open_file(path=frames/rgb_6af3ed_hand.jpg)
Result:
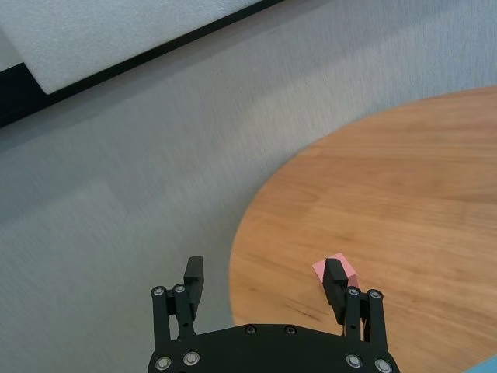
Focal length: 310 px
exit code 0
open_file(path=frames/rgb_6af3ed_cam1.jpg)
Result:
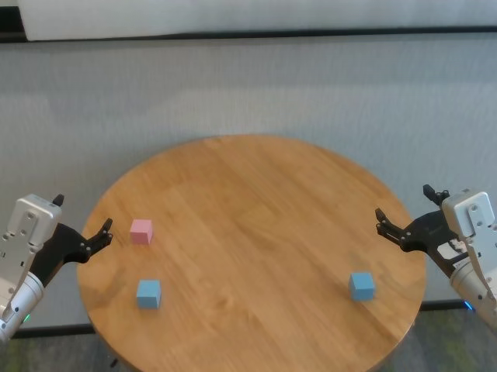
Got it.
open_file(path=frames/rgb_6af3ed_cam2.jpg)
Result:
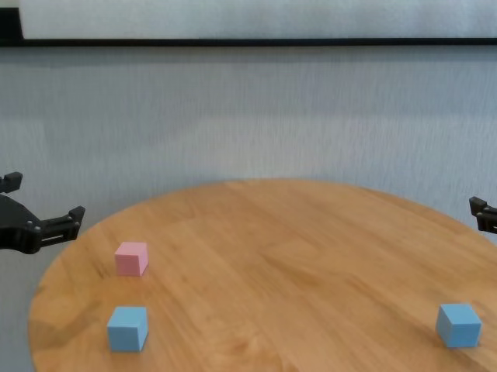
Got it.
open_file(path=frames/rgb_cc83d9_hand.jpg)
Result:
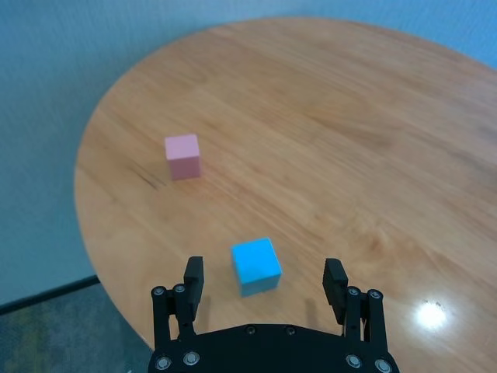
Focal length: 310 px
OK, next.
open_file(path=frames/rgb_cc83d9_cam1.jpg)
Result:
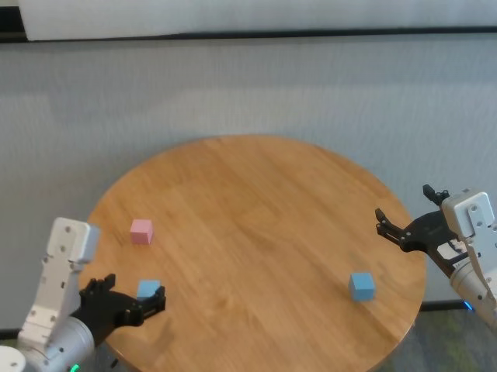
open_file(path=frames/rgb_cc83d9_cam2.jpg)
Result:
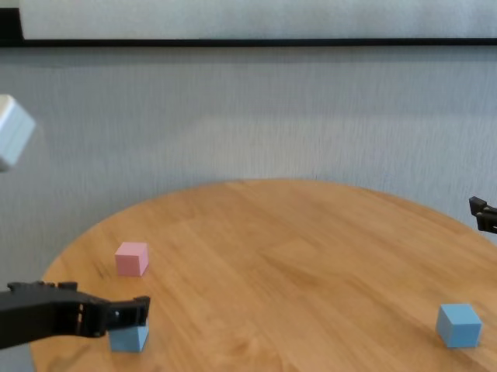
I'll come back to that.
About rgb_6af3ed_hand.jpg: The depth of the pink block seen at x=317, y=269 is 28.5cm.
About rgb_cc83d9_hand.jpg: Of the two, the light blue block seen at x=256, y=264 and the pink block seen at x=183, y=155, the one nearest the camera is the light blue block.
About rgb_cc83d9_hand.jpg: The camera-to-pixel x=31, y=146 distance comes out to 55.1cm.
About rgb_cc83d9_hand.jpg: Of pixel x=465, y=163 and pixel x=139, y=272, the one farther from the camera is pixel x=465, y=163.
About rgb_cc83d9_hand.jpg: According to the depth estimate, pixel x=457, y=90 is 41.9cm from the camera.
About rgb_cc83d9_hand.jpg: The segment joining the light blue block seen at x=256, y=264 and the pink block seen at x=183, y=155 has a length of 12.4cm.
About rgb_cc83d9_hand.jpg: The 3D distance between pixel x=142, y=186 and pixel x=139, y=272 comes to 8.9cm.
